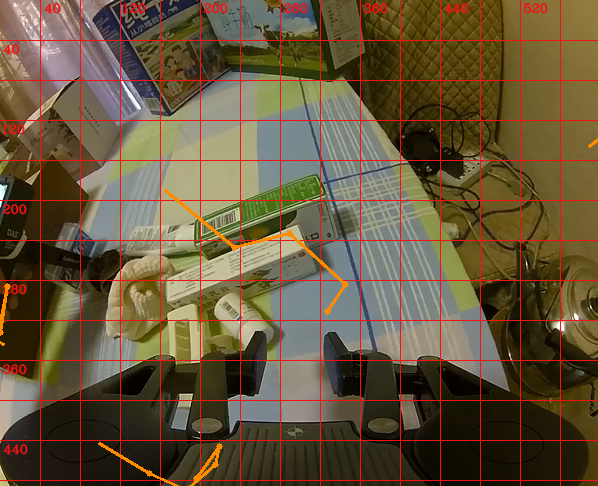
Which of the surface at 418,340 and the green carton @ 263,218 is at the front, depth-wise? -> The surface at 418,340.
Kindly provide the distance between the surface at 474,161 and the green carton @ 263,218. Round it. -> 0.66 m.
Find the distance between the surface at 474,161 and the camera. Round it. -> 0.65 m.
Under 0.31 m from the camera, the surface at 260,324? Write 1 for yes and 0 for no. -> 1
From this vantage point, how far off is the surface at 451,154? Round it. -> 0.64 m.
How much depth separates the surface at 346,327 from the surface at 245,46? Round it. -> 0.26 m.
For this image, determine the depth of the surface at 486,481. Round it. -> 0.03 m.
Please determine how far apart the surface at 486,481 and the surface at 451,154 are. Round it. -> 0.74 m.
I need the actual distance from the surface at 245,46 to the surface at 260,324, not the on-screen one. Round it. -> 0.52 m.
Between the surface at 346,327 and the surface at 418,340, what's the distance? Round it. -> 0.06 m.
